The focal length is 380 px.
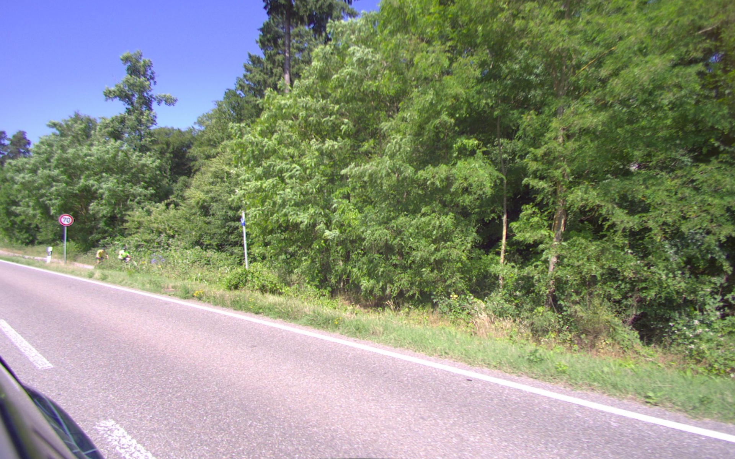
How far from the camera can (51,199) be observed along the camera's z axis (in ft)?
106

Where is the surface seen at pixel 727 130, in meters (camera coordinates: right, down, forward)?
(6.83, -1.77, 7.14)

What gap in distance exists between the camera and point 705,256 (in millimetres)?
7153

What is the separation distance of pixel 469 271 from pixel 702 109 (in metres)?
5.52

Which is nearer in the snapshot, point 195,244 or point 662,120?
point 662,120

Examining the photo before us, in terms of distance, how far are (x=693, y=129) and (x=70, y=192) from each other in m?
39.4

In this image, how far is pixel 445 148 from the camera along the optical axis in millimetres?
9535

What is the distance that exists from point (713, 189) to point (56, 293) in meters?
15.3

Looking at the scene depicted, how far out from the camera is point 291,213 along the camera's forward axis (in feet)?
34.8

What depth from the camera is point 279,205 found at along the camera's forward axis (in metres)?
10.8

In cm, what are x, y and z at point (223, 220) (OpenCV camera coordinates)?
(-933, -51, 2573)

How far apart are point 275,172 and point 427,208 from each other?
488 cm

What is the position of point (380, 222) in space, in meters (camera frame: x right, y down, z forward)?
(0.47, -0.14, 9.62)

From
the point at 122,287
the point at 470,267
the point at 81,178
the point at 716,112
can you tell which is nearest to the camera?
the point at 716,112

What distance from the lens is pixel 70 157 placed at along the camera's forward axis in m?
33.6

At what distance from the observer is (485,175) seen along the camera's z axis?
7961 millimetres

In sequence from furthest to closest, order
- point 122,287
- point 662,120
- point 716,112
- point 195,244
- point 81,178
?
point 81,178 > point 195,244 > point 122,287 > point 662,120 > point 716,112

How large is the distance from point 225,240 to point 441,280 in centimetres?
1960

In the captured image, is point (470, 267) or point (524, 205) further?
point (470, 267)

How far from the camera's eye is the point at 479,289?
10.5 m

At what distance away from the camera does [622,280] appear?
8.99 meters

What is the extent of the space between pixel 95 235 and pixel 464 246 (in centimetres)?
3938

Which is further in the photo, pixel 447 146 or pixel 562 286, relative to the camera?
pixel 447 146
